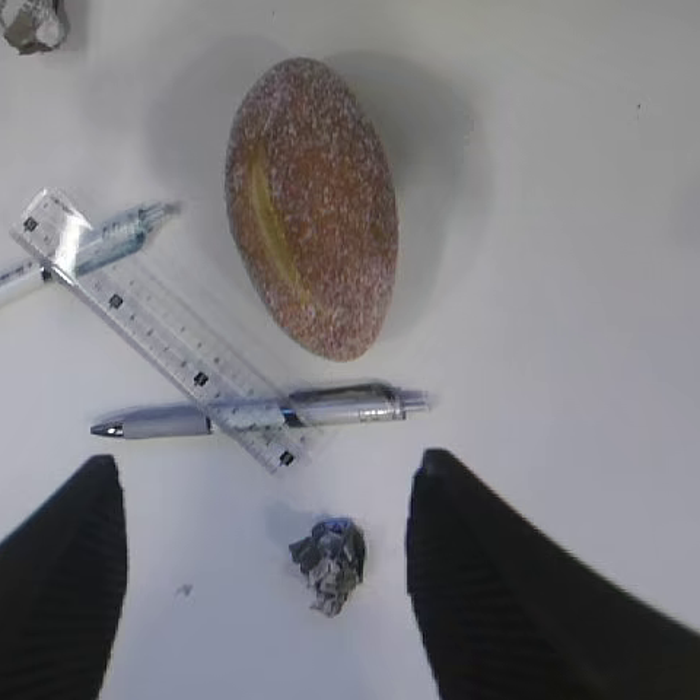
Q1. State the gripper-frame displacement from the fingertips to the bread. Give it in millimeters. Roughly is fine.
A1. right by 20 mm, up by 8 mm, forward by 142 mm

Q2. What move in the gripper's own frame would carry the fingertips to the wad? Give it in millimeters. Roughly is fine.
A2. right by 30 mm, down by 139 mm, forward by 125 mm

Q3. Fingertips to the ruler: how far? Give it in millimeters. Roughly is fine.
A3. 195 mm

